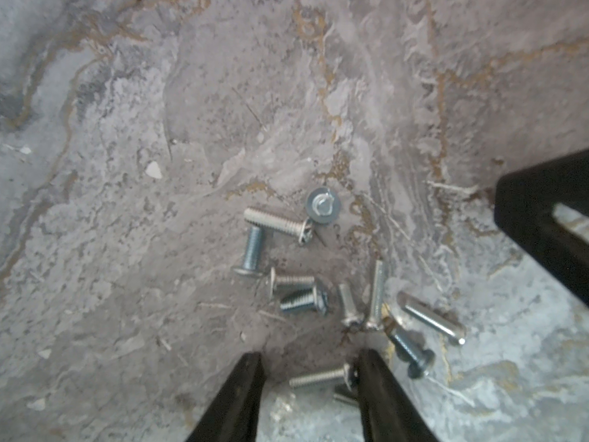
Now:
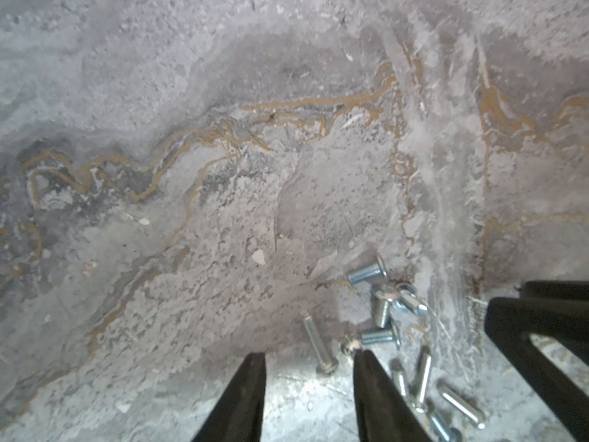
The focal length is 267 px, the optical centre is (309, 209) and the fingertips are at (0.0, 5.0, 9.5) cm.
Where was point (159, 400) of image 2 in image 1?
[79, 342]
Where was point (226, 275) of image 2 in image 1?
[122, 197]
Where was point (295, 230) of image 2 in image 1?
[190, 131]
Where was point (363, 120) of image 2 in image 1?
out of view
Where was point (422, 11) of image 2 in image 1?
out of view
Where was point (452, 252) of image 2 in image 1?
[396, 126]
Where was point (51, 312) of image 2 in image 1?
out of view
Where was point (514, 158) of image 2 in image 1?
out of view
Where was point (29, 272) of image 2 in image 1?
out of view
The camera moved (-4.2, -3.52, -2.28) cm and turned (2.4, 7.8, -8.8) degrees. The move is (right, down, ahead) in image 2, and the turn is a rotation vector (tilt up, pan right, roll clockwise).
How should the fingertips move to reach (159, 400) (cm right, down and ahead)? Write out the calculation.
Match in image 1: (79, 342)
Lens distortion: small
Without the rotation = (79, 342) rotated by (-2.4, -7.8, 8.8) degrees = (-23, 331)
Parallax in x = -23 − 159 = -182 px
Pixels from centre = -23 − 309 = -332 px
Depth = (focal length × move right − pixels from centre × move ahead) ÷ parallax = (267 × (-4.2) − (-332) × (-2.28)) ÷ (-182) = (-1121.4 − 756.96) ÷ (-182) = -1878.36 ÷ (-182) = 10.3 cm
Right of the camera ≈ -5.8 cm
Down from the camera ≈ 6.9 cm
From the fingertips = (right, down, depth) − fingertips = (-5.8, 6.9, 10.3) − (0.0, 5.0, 9.5) = (-5.8, 1.9, 0.8) cm
Would closing now pinch that exact spot? no
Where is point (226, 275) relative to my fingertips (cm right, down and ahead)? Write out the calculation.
Match in image 1: (122, 197)
Lens distortion: small
Without the rotation = (122, 197) rotated by (-2.4, -7.8, 8.8) degrees = (66, 173)
Parallax in x = 66 − 226 = -160 px
Pixels from centre = 66 − 309 = -243 px
Depth = (focal length × move right − pixels from centre × move ahead) ÷ parallax = (267 × (-4.2) − (-243) × (-2.28)) ÷ (-160) = (-1121.4 − 554.04) ÷ (-160) = -1675.44 ÷ (-160) = 10.5 cm
Right of the camera ≈ -3.2 cm
Down from the camera ≈ 2.4 cm
From the fingertips = (right, down, depth) − fingertips = (-3.2, 2.4, 10.5) − (0.0, 5.0, 9.5) = (-3.2, -2.6, 1.0) cm
Would closing now pinch that exact spot? no
